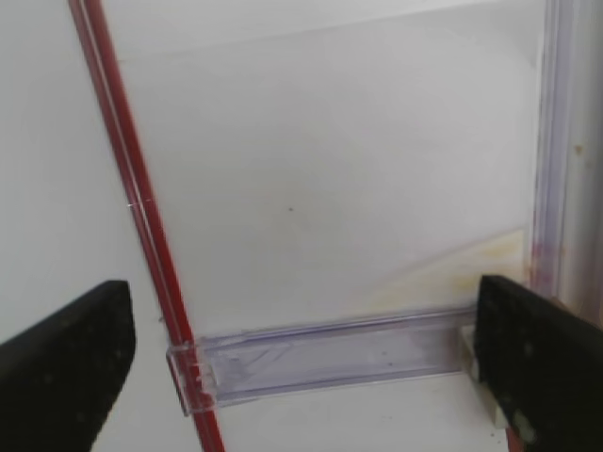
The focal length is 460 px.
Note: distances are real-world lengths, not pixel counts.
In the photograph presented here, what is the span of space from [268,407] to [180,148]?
0.458 feet

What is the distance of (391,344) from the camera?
0.221m

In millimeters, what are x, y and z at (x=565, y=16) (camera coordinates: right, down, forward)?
(93, -66, 165)

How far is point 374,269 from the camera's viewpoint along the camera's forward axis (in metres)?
0.205

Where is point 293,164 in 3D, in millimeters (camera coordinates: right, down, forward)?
(-4, -16, 186)

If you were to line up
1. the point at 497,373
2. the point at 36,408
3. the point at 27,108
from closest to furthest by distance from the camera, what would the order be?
the point at 36,408, the point at 497,373, the point at 27,108

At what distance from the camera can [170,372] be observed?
8.92 inches

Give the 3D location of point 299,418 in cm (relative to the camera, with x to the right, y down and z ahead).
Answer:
(-0.2, 11.0, 23.9)

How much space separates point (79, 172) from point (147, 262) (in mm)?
47

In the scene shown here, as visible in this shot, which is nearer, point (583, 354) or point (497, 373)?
point (583, 354)

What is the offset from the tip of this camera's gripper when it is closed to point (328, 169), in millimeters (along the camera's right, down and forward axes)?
(9, -42, 66)

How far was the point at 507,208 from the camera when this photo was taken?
0.636 ft

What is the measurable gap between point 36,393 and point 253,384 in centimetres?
16.3

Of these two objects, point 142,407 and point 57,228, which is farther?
point 142,407

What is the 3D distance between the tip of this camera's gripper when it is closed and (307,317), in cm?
9.7

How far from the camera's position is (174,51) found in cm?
16.9

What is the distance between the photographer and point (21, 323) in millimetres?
215

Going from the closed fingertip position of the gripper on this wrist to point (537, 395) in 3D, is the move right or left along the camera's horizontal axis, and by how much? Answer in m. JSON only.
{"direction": "right", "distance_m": 0.046}

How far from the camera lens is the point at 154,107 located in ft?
0.581

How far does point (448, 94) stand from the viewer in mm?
175

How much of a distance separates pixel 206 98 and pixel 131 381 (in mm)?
146

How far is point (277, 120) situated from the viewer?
0.179m

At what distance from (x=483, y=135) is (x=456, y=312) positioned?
84 millimetres

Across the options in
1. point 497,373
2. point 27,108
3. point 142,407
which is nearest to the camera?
point 497,373

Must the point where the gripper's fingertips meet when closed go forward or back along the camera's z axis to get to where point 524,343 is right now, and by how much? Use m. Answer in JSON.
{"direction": "back", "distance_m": 0.023}

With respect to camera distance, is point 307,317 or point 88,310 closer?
point 88,310

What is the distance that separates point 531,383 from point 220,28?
144 mm
